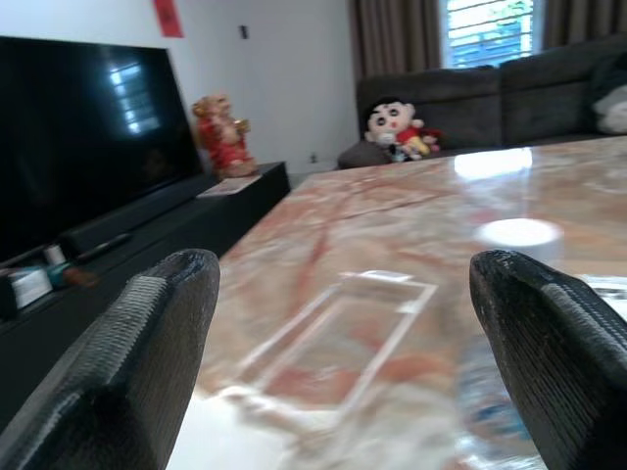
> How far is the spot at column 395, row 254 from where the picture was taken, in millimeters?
Depth: 511 millimeters.
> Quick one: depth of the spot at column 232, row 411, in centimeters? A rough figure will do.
I'd estimate 27 centimeters.
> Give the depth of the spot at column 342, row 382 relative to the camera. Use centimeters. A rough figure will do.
That's 31 centimeters.
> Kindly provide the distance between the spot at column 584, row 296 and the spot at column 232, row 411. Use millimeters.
About 250 millimeters apart.
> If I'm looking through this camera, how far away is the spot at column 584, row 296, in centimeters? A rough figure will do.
It's about 7 centimeters away.
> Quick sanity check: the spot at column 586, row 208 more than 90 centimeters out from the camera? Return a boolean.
False
